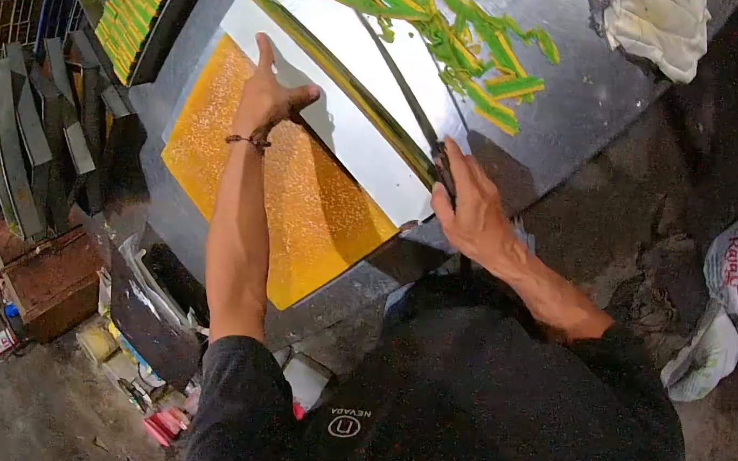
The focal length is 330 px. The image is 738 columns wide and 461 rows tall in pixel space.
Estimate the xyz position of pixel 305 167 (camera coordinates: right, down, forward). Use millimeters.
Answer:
(-99, -96, 501)

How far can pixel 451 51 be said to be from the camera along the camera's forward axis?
1.223ft

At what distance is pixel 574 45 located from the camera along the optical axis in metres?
0.316

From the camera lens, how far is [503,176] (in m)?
0.435

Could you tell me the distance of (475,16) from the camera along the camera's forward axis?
345 millimetres

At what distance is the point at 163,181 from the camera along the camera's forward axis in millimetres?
652

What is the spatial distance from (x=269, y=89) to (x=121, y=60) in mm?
448

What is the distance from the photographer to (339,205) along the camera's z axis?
503mm

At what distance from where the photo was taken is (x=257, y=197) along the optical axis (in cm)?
36.8

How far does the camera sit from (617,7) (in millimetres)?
247

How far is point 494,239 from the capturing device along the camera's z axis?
1.107 ft

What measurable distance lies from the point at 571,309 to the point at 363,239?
0.323m

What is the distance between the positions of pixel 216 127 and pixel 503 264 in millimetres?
508

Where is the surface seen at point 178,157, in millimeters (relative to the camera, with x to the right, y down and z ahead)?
(-396, -143, 596)

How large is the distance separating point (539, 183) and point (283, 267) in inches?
18.02

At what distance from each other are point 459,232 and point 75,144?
824 millimetres

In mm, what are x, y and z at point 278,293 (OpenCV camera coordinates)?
(-179, 128, 639)
